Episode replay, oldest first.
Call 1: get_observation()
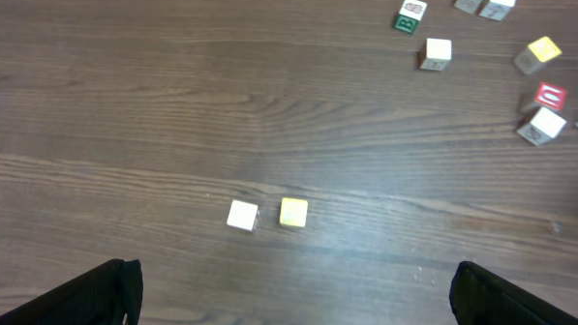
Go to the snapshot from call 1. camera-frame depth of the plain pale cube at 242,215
The distance from the camera to the plain pale cube at 242,215 comes out to 363 millimeters.
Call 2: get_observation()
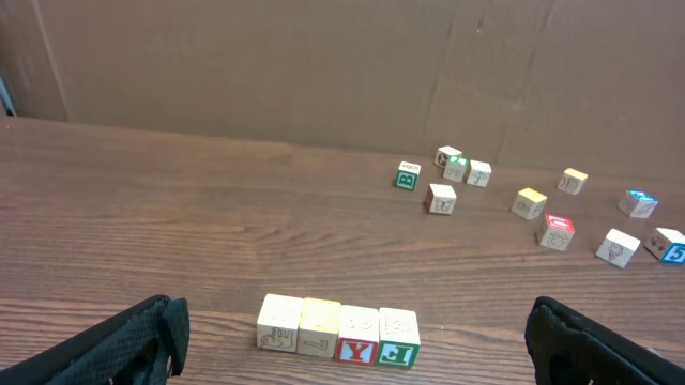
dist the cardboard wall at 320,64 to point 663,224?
The distance of the cardboard wall at 320,64 from point 663,224 is about 575 millimeters.
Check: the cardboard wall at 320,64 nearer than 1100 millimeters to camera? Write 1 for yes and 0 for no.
1
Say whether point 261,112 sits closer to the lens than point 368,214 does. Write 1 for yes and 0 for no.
0
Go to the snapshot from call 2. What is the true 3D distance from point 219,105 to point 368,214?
As the crow flies, point 219,105 to point 368,214 is 341 millimeters.
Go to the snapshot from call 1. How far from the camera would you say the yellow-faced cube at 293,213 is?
The yellow-faced cube at 293,213 sits 361 millimeters from the camera.
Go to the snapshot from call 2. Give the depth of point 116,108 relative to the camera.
Point 116,108 lies at roughly 621 millimeters from the camera.
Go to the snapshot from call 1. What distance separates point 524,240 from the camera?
Looking through the camera, point 524,240 is about 372 millimeters away.
